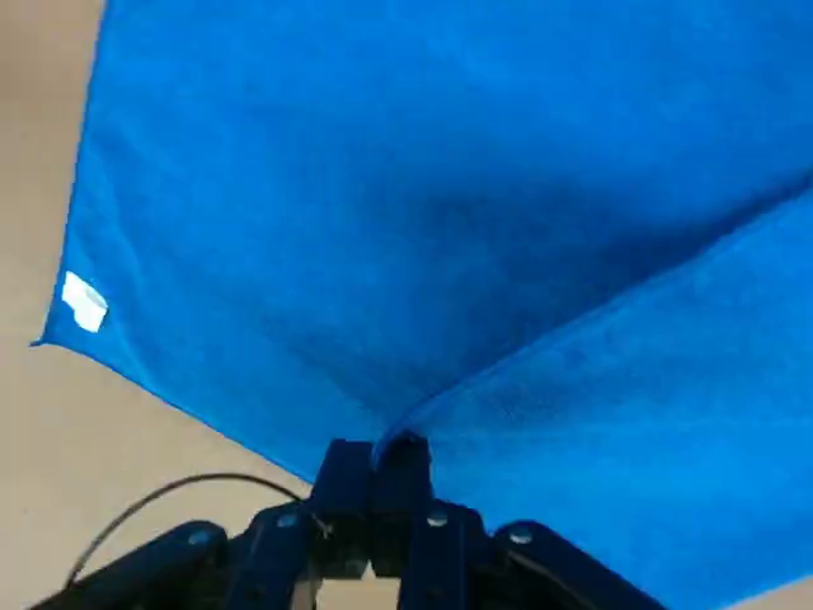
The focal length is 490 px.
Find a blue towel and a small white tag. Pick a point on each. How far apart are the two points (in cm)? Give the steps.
Blue towel: pixel (501, 229), depth ~ 23.0 cm
Small white tag: pixel (89, 305), depth ~ 30.3 cm
Offset in the image plane ~ 24.5 cm
Depth offset = 30.3 - 23.0 = 7.3 cm
Distance = sqrt(offset in the image plane**2 + depth offset**2) = sqrt(24.5**2 + 7.3**2) = 25.6 cm
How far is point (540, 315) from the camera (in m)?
0.244
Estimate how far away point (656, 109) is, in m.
0.197
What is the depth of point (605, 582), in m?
0.086
